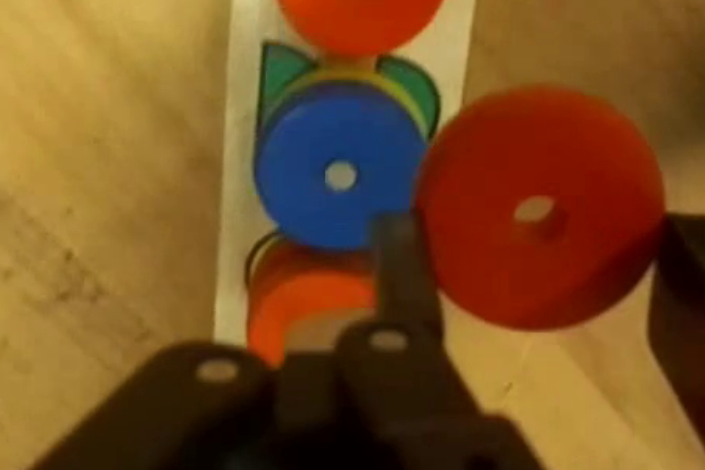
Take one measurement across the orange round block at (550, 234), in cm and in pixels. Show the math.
Real size ~ 3.6 cm
Edges: (513, 88), (573, 325)
Size in pixels = sqrt((573 - 513)**2 + (325 - 88)**2) = 244 px
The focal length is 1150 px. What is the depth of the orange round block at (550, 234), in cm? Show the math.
Distance from the camera = focal length * real size / size in pixels = 1150 * 3.6 / 244 = 17.0 cm
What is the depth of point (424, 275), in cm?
14.4
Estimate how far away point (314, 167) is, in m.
0.239
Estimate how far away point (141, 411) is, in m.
0.112
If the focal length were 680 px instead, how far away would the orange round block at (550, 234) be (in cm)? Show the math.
Distance from the camera = focal length * real size / size in pixels = 680 * 3.6 / 244 = 10.0 cm
